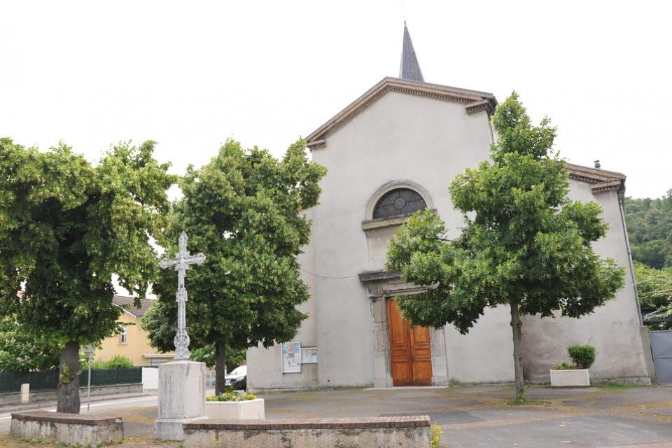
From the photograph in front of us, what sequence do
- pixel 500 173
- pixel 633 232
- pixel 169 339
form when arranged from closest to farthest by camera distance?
pixel 500 173, pixel 169 339, pixel 633 232

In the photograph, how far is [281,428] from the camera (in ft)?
26.8

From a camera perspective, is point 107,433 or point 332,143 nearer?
point 107,433

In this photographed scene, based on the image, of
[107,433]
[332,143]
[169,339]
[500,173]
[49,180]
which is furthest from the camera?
[332,143]

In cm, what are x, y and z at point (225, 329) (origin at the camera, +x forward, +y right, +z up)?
(1652, -336, -321)

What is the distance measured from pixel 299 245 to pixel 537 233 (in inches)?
366

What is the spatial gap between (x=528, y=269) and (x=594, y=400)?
414cm

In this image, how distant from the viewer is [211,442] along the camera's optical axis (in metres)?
8.72

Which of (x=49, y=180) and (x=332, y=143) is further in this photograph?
(x=332, y=143)

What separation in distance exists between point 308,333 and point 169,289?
30.5 feet

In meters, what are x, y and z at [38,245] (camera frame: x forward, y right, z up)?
(12.14, -6.66, -0.48)

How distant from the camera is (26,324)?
1316cm

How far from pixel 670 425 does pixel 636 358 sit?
9919 millimetres

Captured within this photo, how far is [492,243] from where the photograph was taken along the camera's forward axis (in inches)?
560

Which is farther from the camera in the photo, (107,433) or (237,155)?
(237,155)

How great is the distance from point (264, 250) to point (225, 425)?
8.94 meters

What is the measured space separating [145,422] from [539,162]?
12.4 meters

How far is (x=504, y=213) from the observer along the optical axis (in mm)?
14586

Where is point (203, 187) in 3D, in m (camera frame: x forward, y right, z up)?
(17.61, -4.30, 1.19)

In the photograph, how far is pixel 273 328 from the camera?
1772cm

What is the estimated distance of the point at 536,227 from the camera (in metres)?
13.7

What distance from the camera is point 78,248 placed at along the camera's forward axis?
1301 centimetres

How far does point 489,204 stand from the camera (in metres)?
14.5
